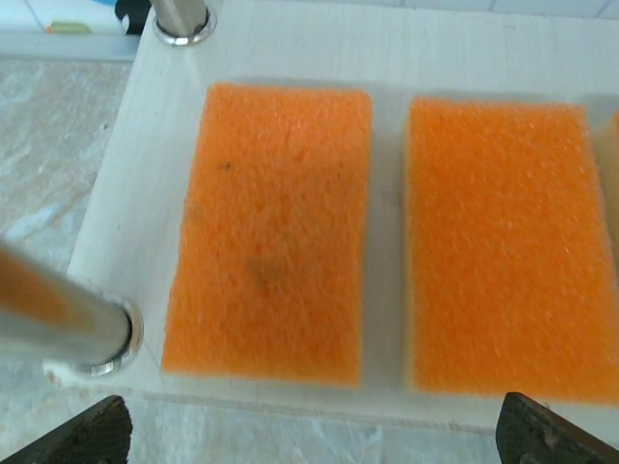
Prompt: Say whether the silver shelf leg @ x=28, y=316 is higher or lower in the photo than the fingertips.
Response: higher

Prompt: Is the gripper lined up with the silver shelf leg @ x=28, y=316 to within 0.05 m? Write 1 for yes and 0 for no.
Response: 0

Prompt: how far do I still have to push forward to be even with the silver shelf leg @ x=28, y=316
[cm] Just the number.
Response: 2.2

